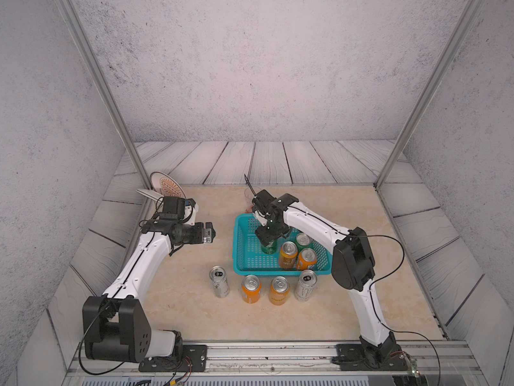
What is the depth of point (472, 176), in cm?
74.5
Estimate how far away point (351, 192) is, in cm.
120.7
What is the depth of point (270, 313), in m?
0.839
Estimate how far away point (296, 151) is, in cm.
111.5
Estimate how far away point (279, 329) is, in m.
0.807
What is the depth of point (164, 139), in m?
1.070
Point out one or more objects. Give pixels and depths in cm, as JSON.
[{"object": "silver drink can", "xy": [217, 274], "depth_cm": 77.8}, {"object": "white monster energy can", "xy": [306, 284], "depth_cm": 76.2}, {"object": "patterned upright plate", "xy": [161, 183], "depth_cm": 105.9}, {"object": "white flat plate", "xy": [149, 195], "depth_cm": 92.0}]
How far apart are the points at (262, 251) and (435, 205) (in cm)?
66.5
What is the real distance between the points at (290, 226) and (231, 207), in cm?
51.1
